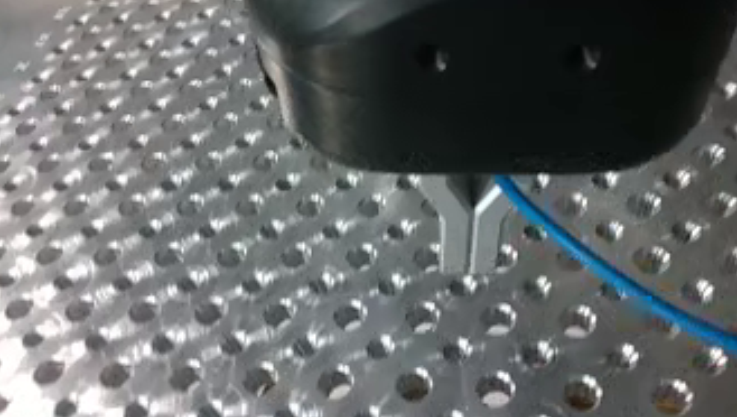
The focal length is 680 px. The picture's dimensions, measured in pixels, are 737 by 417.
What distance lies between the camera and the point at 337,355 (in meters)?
0.178

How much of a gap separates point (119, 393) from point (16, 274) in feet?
0.207

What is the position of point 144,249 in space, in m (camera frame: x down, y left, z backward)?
(0.013, 0.069, -0.216)

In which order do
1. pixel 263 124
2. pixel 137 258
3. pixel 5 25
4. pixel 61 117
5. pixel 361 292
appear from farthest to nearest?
pixel 5 25 → pixel 61 117 → pixel 263 124 → pixel 137 258 → pixel 361 292

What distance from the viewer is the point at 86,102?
27.4 centimetres

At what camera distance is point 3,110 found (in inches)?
11.05

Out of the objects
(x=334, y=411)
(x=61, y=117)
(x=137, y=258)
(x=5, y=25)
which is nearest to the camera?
(x=334, y=411)

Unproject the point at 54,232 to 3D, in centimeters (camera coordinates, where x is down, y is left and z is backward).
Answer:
(0.8, 10.1, -22.9)

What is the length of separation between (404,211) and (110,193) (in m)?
0.102

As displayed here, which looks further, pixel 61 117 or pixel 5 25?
pixel 5 25

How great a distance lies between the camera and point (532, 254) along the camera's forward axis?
0.188m

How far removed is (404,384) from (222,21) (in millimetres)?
191

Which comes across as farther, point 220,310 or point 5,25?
point 5,25

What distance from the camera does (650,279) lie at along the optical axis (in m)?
0.175

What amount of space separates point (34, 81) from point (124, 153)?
0.247 feet

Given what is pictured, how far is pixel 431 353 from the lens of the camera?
173 millimetres

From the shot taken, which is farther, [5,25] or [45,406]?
[5,25]

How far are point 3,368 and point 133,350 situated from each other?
37 mm

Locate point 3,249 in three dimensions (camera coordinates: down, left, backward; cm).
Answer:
(1.3, 11.7, -22.8)

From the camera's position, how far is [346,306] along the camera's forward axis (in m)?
0.188

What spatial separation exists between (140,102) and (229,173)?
6.0 cm

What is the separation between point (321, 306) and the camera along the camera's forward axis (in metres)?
0.190

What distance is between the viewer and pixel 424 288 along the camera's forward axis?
0.187 metres
